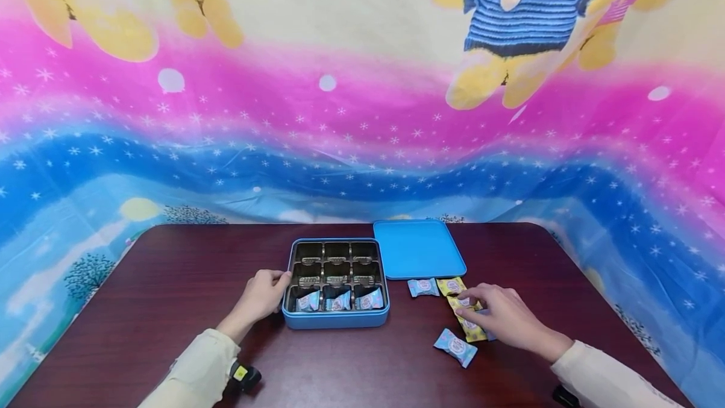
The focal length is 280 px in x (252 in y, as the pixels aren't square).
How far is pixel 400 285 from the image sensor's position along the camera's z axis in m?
0.58

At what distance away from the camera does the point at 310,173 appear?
57.2 cm

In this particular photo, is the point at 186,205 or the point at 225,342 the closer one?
the point at 225,342

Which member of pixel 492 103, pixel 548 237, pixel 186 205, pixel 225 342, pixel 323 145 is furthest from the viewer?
pixel 548 237

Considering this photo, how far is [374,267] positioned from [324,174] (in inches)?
9.20

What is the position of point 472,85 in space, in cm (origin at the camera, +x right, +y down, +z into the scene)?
(16.7, -20.2, 43.5)

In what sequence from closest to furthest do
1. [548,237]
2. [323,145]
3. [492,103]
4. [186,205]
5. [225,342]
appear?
[225,342] < [492,103] < [323,145] < [186,205] < [548,237]

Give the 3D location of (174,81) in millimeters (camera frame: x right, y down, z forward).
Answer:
(-299, -217, 442)

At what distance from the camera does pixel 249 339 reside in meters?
0.48

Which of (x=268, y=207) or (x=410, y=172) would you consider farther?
(x=268, y=207)

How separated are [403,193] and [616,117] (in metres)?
0.44

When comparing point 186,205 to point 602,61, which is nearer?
point 602,61

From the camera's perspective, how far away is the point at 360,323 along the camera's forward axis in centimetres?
49.1

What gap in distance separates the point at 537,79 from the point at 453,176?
24.6 centimetres

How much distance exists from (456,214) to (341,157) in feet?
1.20

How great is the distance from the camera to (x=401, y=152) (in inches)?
21.06

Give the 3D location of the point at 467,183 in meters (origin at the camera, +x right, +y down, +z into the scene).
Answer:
(0.249, -0.054, 0.678)

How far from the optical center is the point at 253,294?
43.9cm

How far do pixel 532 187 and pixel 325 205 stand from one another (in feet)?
1.58

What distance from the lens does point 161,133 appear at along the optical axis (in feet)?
1.54

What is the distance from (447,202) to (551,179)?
0.759 feet

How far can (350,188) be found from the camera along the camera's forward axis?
0.60 meters

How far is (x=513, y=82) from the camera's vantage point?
0.43 meters
